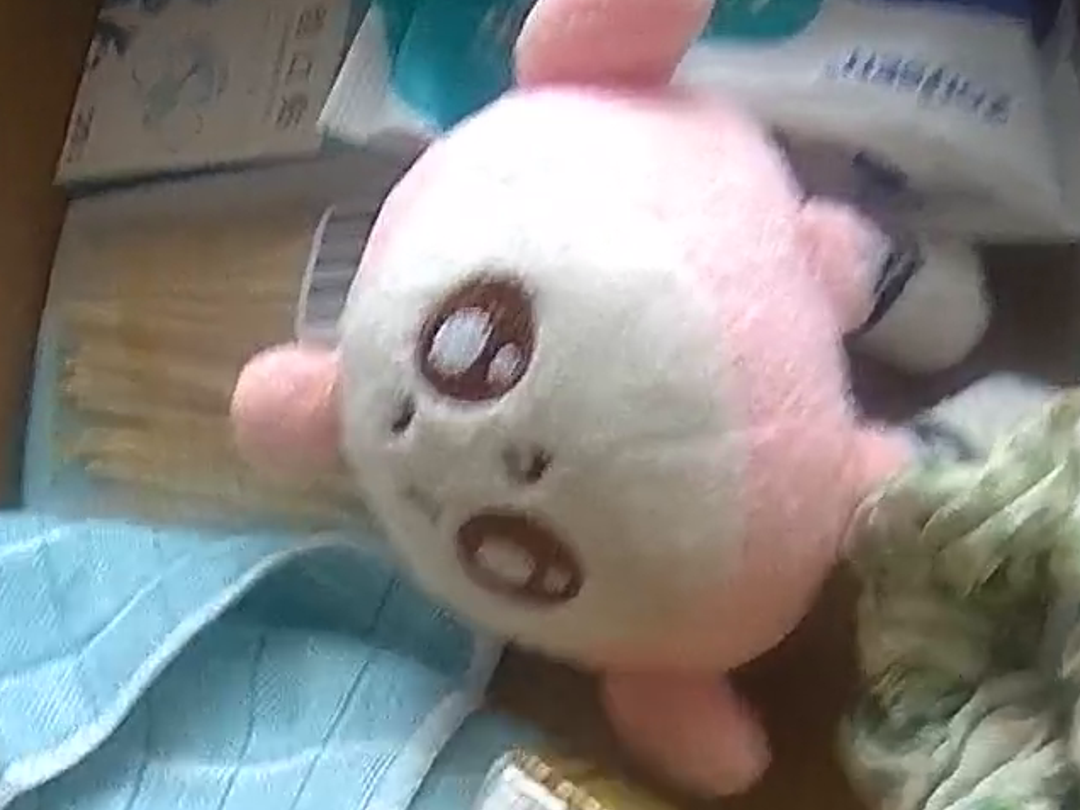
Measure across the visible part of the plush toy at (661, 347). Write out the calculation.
Actual size ≈ 8.5 cm
Opposite edges: (417, 161), (861, 500)
Size in pixels = √((861 - 417)² + (500 - 161)²) = 559 px
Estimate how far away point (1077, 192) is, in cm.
18.6
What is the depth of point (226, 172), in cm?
27.9
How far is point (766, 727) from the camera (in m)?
0.217
